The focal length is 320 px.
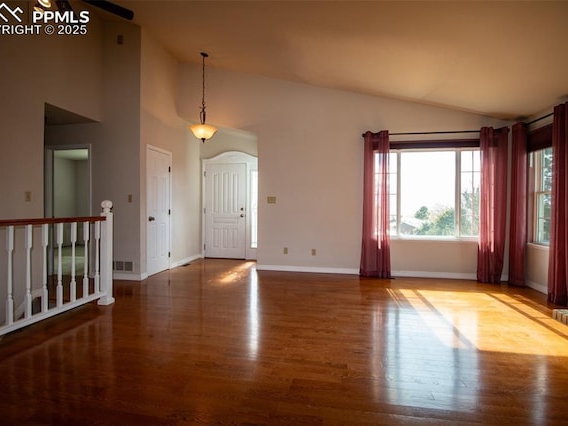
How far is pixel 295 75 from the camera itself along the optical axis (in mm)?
5223

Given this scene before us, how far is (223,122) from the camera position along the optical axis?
19.2ft

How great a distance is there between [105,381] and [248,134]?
4.69 meters

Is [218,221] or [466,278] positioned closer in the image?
[466,278]

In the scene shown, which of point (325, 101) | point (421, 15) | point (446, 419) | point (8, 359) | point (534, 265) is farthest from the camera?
point (325, 101)

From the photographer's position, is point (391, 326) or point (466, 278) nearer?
point (391, 326)

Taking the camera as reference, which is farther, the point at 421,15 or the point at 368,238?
the point at 368,238

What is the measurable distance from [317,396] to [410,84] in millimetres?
4161

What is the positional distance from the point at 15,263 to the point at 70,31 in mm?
3142

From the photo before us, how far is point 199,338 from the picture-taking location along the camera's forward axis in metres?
2.80

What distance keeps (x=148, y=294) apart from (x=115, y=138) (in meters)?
2.51

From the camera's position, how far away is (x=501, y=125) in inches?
198

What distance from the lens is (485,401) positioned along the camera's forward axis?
1.91m

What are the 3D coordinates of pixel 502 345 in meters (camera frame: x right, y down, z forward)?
(1.81, 1.10, 2.68)

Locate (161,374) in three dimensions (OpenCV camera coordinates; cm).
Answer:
(-83, 110, 220)

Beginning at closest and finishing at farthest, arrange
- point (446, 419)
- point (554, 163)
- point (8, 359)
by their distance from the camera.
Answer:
point (446, 419)
point (8, 359)
point (554, 163)

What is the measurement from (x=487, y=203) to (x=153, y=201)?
524 cm

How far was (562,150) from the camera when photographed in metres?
3.78

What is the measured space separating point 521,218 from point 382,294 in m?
2.38

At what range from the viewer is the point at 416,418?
1.76 m

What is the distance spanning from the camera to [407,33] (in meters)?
3.28

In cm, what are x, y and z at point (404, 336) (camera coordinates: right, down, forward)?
(107, 109, 286)

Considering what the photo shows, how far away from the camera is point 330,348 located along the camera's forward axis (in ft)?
8.56
